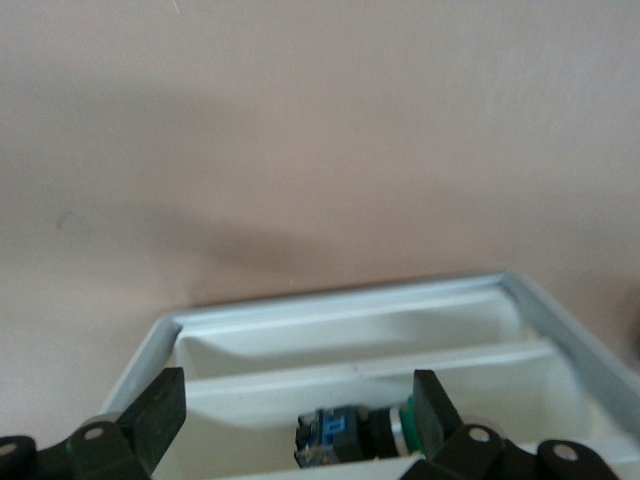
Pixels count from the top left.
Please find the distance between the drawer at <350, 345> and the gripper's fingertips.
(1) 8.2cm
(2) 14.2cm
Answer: 2
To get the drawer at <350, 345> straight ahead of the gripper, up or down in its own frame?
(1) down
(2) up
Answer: 1
